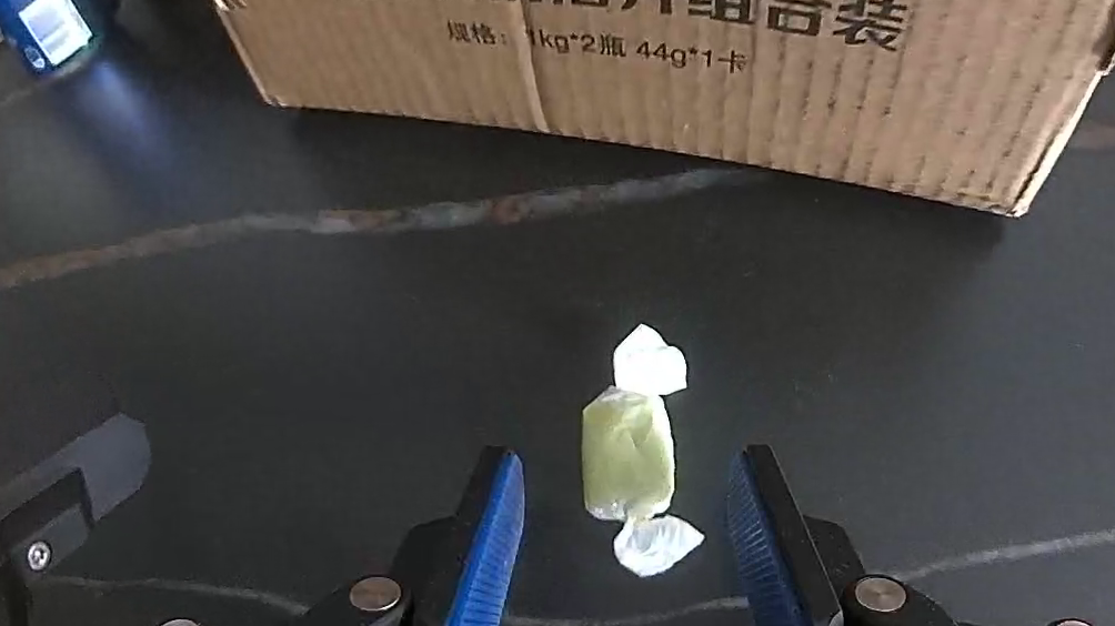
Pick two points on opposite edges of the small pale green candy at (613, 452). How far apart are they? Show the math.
True span ≈ 1.9 cm
Endpoints: (581, 456), (674, 447)
Apparent span = √((674 - 581)² + (456 - 447)²) = 93 px
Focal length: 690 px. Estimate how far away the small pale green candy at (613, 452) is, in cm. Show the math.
Depth = focal length × true span / apparent span = 690 × 1.9 / 93 = 14.1 cm
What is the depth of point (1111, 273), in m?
0.153
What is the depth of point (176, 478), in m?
0.143
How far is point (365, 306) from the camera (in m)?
0.165
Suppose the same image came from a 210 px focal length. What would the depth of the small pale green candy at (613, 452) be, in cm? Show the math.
Depth = focal length × true span / apparent span = 210 × 1.9 / 93 = 4.3 cm
